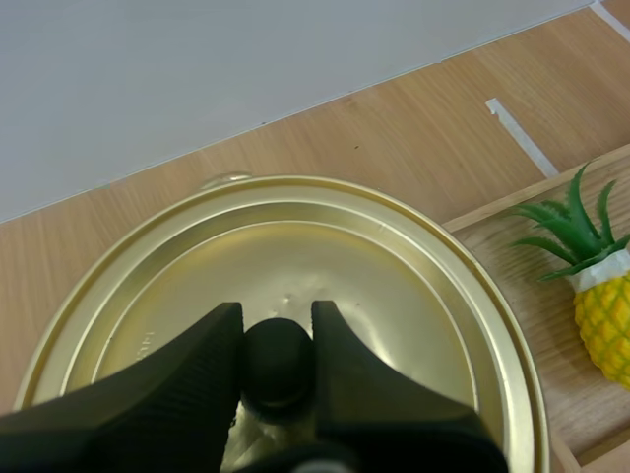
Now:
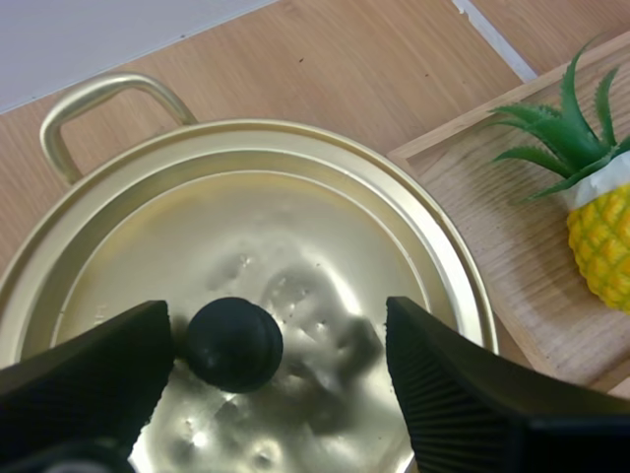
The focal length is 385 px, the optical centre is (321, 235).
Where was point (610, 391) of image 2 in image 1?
[606, 454]
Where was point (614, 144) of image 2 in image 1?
[612, 242]
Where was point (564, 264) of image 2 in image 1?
[571, 338]
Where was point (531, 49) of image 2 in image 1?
[552, 147]
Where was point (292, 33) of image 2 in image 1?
[351, 125]
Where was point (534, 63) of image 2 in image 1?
[555, 160]
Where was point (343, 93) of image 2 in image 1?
[389, 176]
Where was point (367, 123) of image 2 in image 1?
[408, 203]
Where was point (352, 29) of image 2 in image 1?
[400, 123]
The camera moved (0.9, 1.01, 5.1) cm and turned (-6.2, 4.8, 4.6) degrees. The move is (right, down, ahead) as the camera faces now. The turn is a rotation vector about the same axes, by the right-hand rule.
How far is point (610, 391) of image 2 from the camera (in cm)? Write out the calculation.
Match in image 1: (606, 454)
Lens distortion: small
Without the rotation = (606, 454) rotated by (6.2, -4.8, -4.6) degrees = (560, 372)
Shift in x = 560 - 610 = -50 px
Pixels from centre = 560 - 321 = 239 px
Depth = (focal length · move right - pixels from centre · move ahead) / shift = (385 · 0.9 - 239 · 5.1) / (-50) = (346.5 - 1218.9) / (-50) = -872.4 / (-50) = 17.4 cm
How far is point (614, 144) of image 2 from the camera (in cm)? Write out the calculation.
Match in image 1: (612, 242)
Lens distortion: small
Without the rotation = (612, 242) rotated by (6.2, -4.8, -4.6) degrees = (564, 180)
Shift in x = 564 - 614 = -50 px
Pixels from centre = 564 - 321 = 243 px
Depth = (focal length · move right - pixels from centre · move ahead) / shift = (385 · 0.9 - 243 · 5.1) / (-50) = (346.5 - 1239.3) / (-50) = -892.8 / (-50) = 17.9 cm
